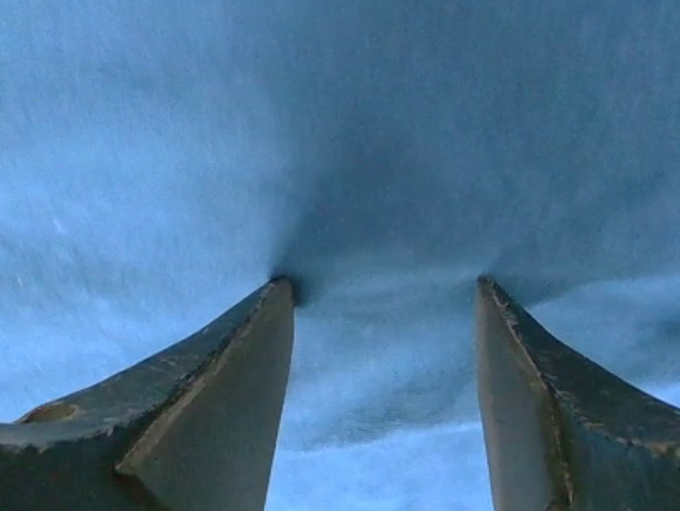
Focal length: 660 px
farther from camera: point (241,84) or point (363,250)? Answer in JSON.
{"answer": "point (363,250)"}
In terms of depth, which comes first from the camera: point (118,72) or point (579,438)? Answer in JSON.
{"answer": "point (579,438)"}
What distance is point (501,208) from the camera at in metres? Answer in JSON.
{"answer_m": 0.135}
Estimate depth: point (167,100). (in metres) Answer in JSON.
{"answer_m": 0.126}
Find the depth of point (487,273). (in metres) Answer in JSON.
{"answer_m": 0.147}
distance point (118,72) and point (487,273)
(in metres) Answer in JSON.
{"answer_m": 0.087}
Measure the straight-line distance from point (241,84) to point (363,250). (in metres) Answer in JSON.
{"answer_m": 0.046}
